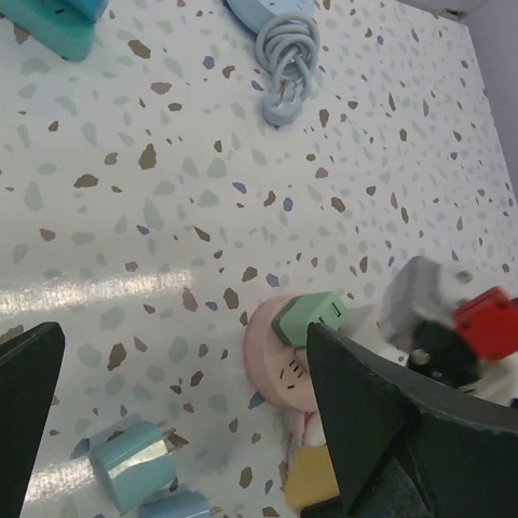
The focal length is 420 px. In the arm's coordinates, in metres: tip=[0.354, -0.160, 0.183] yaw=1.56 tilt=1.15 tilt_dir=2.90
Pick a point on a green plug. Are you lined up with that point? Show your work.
Green plug: at (323, 308)
Spot straight below the gripper: (80, 351)
Error right in the picture ≈ 0.161 m
Error up in the picture ≈ 0.032 m
Picture right, in the arm's axes = (cos(yaw), sin(yaw)) = (cos(1.56), sin(1.56)) = (0.011, 1.000)
Picture up, in the arm's axes = (-sin(yaw), cos(yaw)) = (-1.000, 0.011)
Move = error right × picture right + error up × picture up = 0.161 × (0.011, 1.000) + 0.032 × (-1.000, 0.011) = (-0.030, 0.161) m
Target = tip + move = (0.354, -0.160) + (-0.030, 0.161) = (0.324, 0.001) m
Distance to move = √((-0.030)² + 0.161²) = 0.164 m
Lined up (within 0.02 m)? 0.164 ≥ 0.02, so no
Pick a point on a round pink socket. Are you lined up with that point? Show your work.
Round pink socket: at (277, 375)
Spot straight below the gripper: (80, 351)
Error right in the picture ≈ 0.152 m
Error up in the picture ≈ -0.016 m
Picture right, in the arm's axes = (cos(yaw), sin(yaw)) = (cos(1.56), sin(1.56)) = (0.011, 1.000)
Picture up, in the arm's axes = (-sin(yaw), cos(yaw)) = (-1.000, 0.011)
Move = error right × picture right + error up × picture up = 0.152 × (0.011, 1.000) + (-0.016) × (-1.000, 0.011) = (0.018, 0.152) m
Target = tip + move = (0.354, -0.160) + (0.018, 0.152) = (0.372, -0.008) m
Distance to move = √(0.018² + 0.152²) = 0.153 m
Lined up (within 0.02 m)? 0.153 ≥ 0.02, so no
